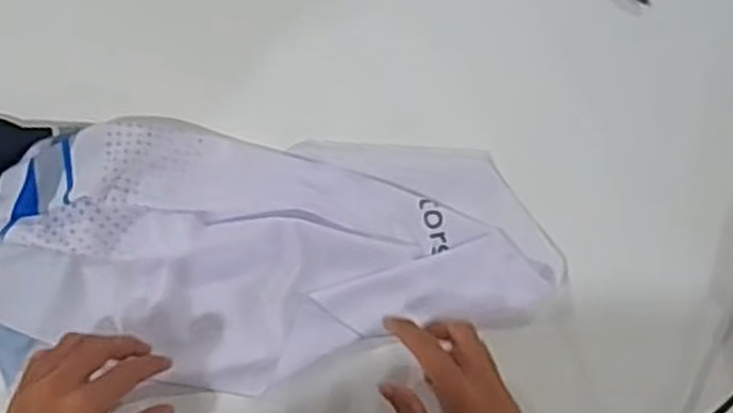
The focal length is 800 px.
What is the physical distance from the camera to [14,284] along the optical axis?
59.7cm

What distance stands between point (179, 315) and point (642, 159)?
1.310 ft

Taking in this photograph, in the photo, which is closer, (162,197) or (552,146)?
(162,197)

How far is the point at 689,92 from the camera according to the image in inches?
27.58

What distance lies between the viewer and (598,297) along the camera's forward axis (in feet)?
2.16

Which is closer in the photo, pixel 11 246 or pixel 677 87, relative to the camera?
pixel 11 246

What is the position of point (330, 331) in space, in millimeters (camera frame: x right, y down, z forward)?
(-29, 99, 622)

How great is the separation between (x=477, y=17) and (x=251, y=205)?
265 millimetres

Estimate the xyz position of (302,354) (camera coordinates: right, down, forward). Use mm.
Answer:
(-50, 116, 616)

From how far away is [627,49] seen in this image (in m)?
0.71

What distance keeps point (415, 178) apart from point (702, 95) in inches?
10.04

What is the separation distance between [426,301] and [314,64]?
0.754 feet

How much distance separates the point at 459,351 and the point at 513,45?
0.943 ft

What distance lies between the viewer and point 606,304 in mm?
659

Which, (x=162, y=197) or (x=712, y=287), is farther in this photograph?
(x=712, y=287)

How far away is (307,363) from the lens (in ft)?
2.02

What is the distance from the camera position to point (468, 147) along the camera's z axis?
0.69 meters

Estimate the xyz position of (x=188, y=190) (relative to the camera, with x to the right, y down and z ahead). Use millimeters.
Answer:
(-137, -12, 617)

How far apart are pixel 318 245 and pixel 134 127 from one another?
0.548ft

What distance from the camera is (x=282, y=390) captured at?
0.61 m

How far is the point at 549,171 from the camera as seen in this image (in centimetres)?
68.6
